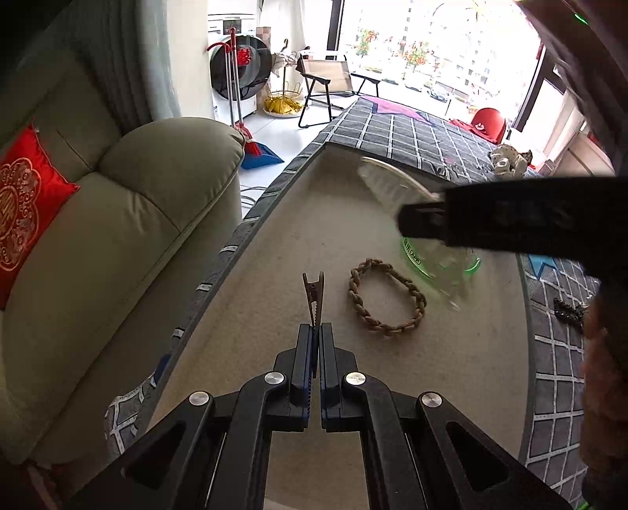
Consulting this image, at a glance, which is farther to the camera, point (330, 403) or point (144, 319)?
point (144, 319)

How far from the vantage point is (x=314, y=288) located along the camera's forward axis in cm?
14.0

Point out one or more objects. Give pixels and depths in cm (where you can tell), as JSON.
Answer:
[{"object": "large window", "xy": [436, 47]}, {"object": "beige tray", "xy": [314, 235], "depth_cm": 19.1}]

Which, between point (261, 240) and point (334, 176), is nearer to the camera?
point (261, 240)

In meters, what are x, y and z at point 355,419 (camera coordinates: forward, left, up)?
(0.065, -0.012, -0.047)

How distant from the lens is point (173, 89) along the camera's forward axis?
527mm

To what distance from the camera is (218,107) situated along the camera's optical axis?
3.801 feet

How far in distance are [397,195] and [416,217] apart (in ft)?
0.106

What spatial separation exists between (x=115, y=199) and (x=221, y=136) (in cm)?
24.1

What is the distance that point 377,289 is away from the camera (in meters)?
0.166

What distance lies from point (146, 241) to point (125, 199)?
0.101 meters

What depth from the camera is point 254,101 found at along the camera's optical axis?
158.4cm

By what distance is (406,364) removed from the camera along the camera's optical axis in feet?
0.452

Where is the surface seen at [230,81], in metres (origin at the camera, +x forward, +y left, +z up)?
(0.810, 0.394, 0.854)

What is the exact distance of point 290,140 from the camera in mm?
1414

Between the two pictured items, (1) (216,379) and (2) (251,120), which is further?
(2) (251,120)

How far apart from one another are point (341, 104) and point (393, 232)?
1475 mm

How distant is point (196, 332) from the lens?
11.5 cm
